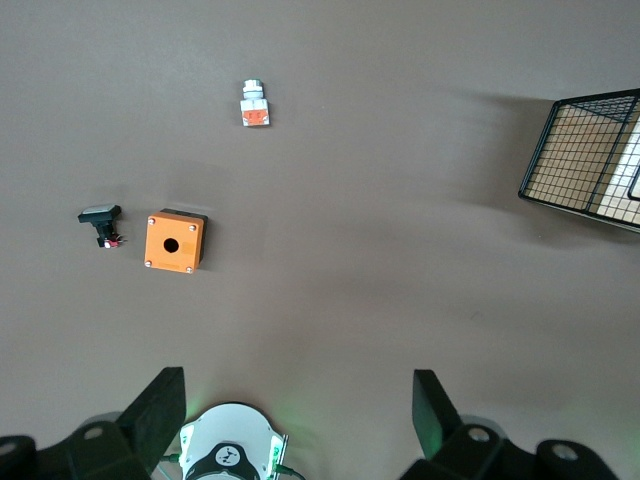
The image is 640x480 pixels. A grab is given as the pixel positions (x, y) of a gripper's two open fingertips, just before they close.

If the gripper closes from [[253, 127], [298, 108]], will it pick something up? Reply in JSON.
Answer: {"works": false, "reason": "finger_hits_object"}

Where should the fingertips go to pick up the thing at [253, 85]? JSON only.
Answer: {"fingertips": [[235, 106], [273, 101]]}

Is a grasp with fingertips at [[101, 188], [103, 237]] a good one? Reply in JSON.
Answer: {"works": false, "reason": "finger_hits_object"}

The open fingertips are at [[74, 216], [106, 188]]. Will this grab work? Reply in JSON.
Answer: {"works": false, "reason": "slips"}

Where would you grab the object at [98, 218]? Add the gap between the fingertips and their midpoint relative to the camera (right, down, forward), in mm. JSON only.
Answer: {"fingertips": [[82, 227], [128, 219]], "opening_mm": 73, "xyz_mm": [-337, -32, 597]}

